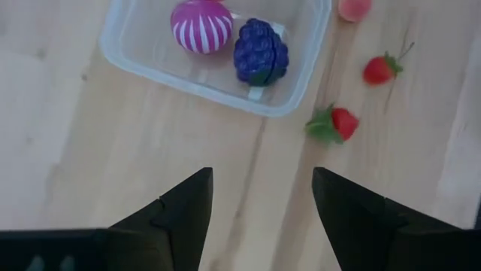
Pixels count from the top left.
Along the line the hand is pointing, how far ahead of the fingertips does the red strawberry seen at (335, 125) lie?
approx. 4.6 inches

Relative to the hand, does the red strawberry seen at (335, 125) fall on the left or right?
right

